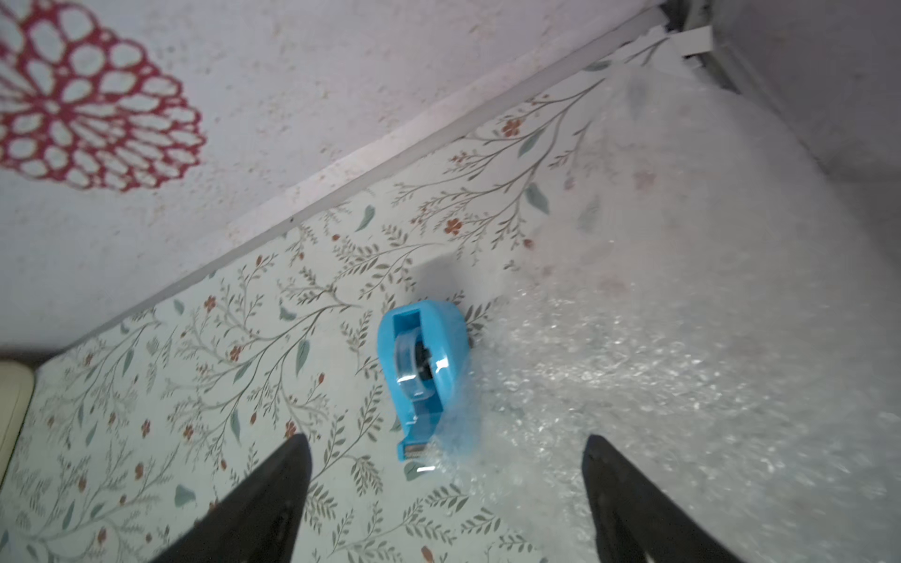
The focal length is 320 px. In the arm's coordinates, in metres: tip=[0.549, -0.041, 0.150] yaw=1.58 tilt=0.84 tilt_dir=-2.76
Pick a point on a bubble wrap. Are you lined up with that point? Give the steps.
Bubble wrap: at (692, 331)
Spot straight below the gripper: (521, 415)
Error right in the image ≈ 0.104 m
Error up in the image ≈ 0.048 m
Image right, in the arm's axes = (cos(yaw), sin(yaw)) = (cos(1.58), sin(1.58)) = (-0.009, 1.000)
Image up, in the arm's axes = (-sin(yaw), cos(yaw)) = (-1.000, -0.009)
Move = error right · image right + error up · image up = 0.104 · (-0.009, 1.000) + 0.048 · (-1.000, -0.009) = (-0.049, 0.104) m
New position = tip + move = (0.549, -0.041) + (-0.049, 0.104) = (0.500, 0.063) m
Distance to move = √((-0.049)² + 0.104²) = 0.115 m
Lined up (within 0.02 m)? 0.115 ≥ 0.02, so no
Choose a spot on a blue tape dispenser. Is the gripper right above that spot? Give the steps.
Blue tape dispenser: at (423, 341)
Spot straight below the gripper: (521, 415)
Error right in the image ≈ -0.056 m
Error up in the image ≈ 0.044 m
Image right, in the arm's axes = (cos(yaw), sin(yaw)) = (cos(1.58), sin(1.58)) = (-0.009, 1.000)
Image up, in the arm's axes = (-sin(yaw), cos(yaw)) = (-1.000, -0.009)
Move = error right · image right + error up · image up = -0.056 · (-0.009, 1.000) + 0.044 · (-1.000, -0.009) = (-0.043, -0.056) m
New position = tip + move = (0.549, -0.041) + (-0.043, -0.056) = (0.506, -0.097) m
Distance to move = √((-0.043)² + (-0.056)²) = 0.071 m
Lined up (within 0.02 m)? 0.071 ≥ 0.02, so no
